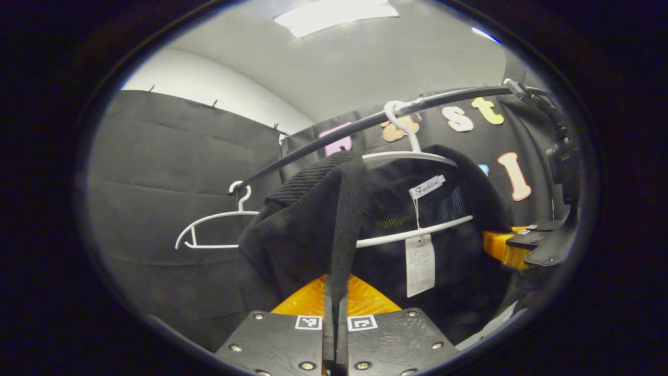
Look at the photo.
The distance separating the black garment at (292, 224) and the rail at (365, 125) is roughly 0.7 feet.
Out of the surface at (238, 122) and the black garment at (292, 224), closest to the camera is the black garment at (292, 224).
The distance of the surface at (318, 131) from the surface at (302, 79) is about 4.5 feet.
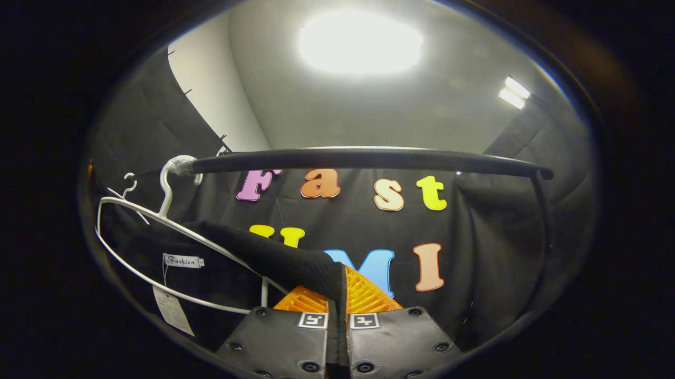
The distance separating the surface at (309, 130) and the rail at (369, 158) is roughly 7.7 feet.
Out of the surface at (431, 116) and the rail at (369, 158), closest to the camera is the rail at (369, 158).
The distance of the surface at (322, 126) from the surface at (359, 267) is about 6.7 feet.
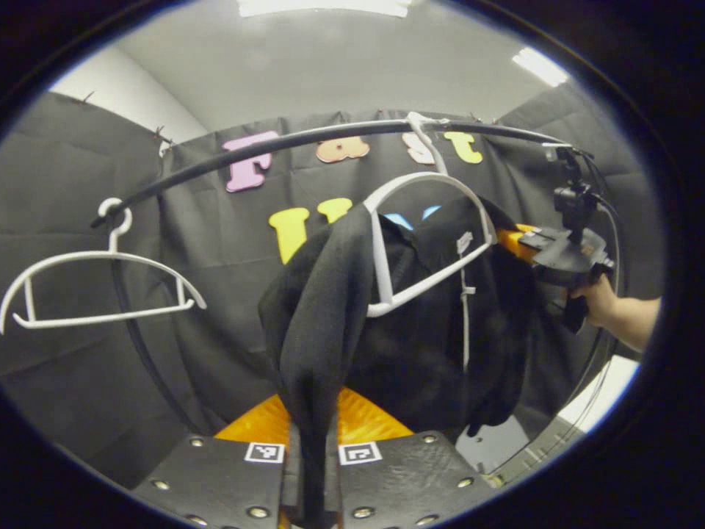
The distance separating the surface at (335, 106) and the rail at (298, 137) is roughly 8.1 feet.
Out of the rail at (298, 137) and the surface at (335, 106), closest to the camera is the rail at (298, 137).
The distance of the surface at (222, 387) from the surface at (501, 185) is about 5.1 feet.
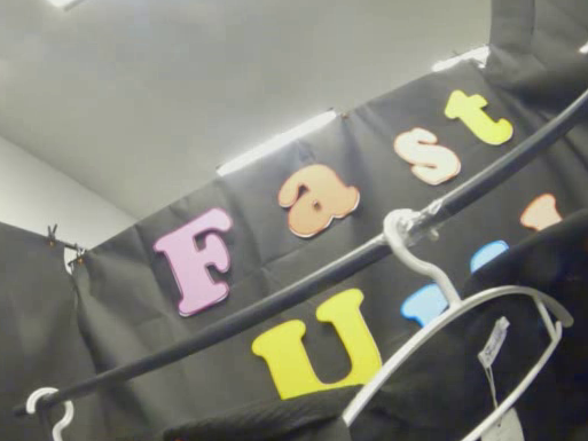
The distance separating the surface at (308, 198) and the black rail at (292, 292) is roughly 2.7 feet.
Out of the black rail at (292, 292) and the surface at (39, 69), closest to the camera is the black rail at (292, 292).
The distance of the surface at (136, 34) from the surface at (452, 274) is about 6.4 feet.
